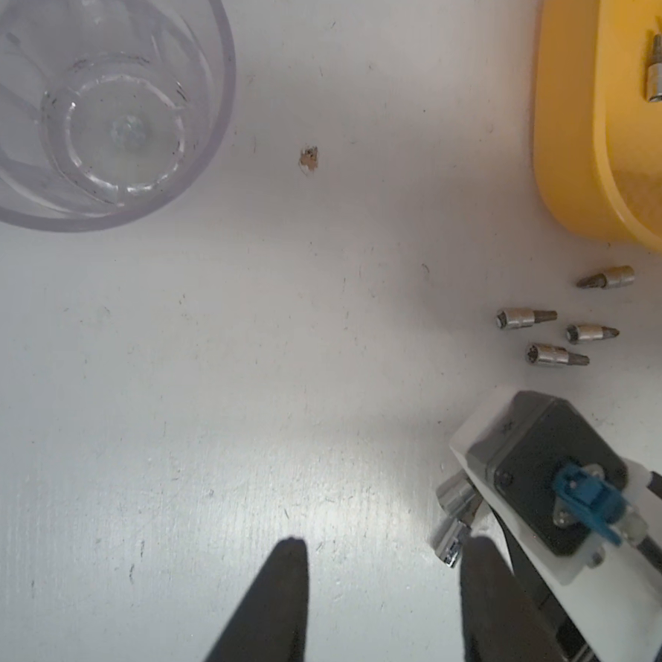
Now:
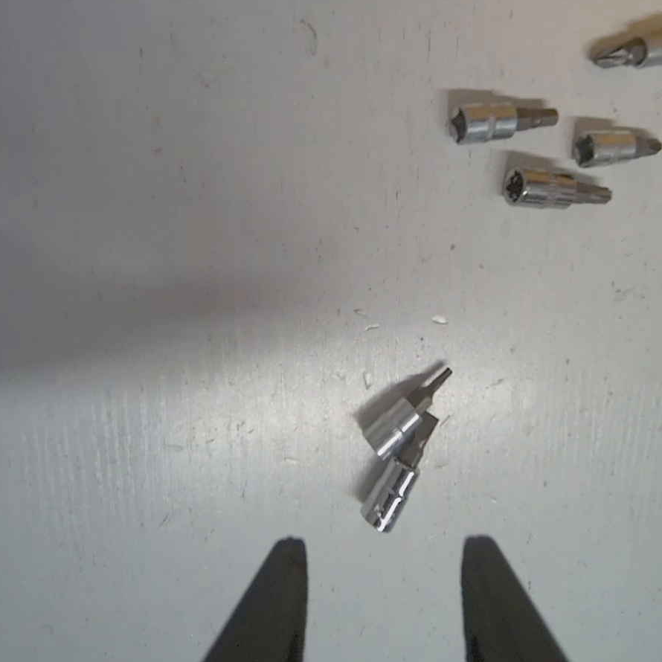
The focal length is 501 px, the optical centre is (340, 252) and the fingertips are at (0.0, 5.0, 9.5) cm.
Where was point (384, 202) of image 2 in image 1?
[458, 360]
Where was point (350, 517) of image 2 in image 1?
[428, 558]
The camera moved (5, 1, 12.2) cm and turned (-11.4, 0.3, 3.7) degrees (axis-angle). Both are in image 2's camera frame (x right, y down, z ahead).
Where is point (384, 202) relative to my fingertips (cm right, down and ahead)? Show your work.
In image 1: (458, 360)
Lens distortion: small
Without the rotation = (458, 360) rotated by (11.4, -0.3, -3.7) degrees = (456, 251)
Parallax in x = 456 - 384 = 72 px
Pixels from centre = 456 - 340 = 116 px
Depth = (focal length * move right - pixels from centre * move ahead) / parallax = (501 * 5 - 116 * 12.2) / 72 = (2505 - 1415.2) / 72 = 1089.8 / 72 = 15.1 cm
Right of the camera = (x - centre x) * depth / focal length = (384 - 340) * 15.1 / 501 = 1.3 cm
Down from the camera = (y - centre y) * depth / focal length = (202 - 252) * 15.1 / 501 = -1.5 cm
From the fingertips = (right, down, depth) - fingertips = (1.3, -1.5, 15.1) - (0.0, 5.0, 9.5) = (1.3, -6.5, 5.6) cm
Would closing now pinch that exact spot? no
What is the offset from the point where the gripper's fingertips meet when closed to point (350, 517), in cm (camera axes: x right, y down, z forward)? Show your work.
In image 1: (428, 558)
Lens distortion: small, but non-square pixels can throw off triangulation
Depth ~ 16.9 cm
Right of the camera ~ 0.3 cm
Down from the camera ~ 8.4 cm
From the fingertips = (right, down, depth) - fingertips = (0.3, 8.4, 16.9) - (0.0, 5.0, 9.5) = (0.3, 3.4, 7.4) cm
Would closing now pinch that exact spot? no
